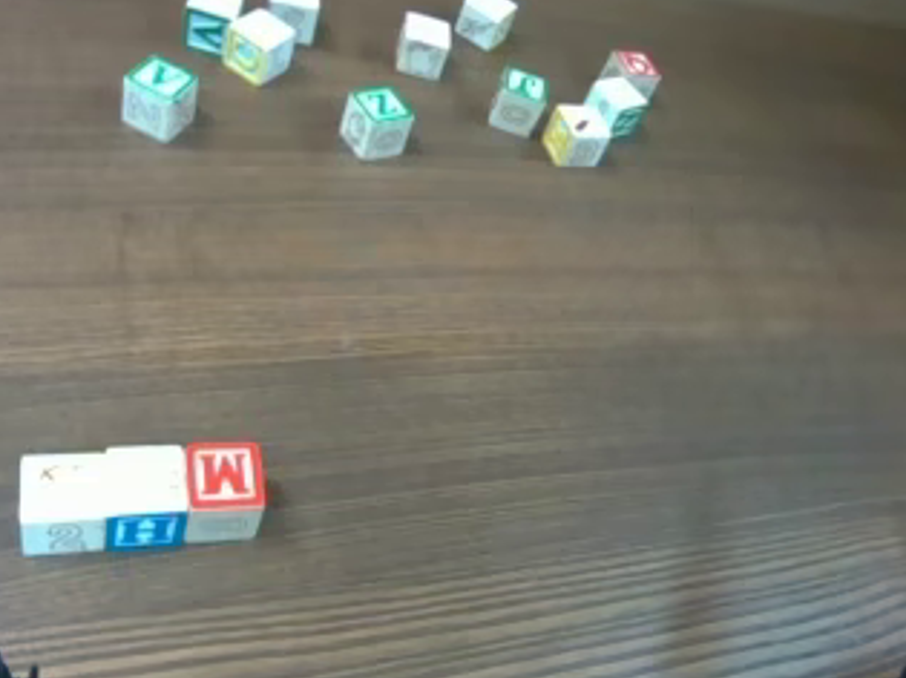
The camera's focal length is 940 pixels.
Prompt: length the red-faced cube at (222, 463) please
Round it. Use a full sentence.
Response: Measured end to end, the red-faced cube at (222, 463) is approximately 4 cm.

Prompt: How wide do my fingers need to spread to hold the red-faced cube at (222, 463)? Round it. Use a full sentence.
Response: A grasp on the red-faced cube at (222, 463) requires a jaw opening of about 3 cm.

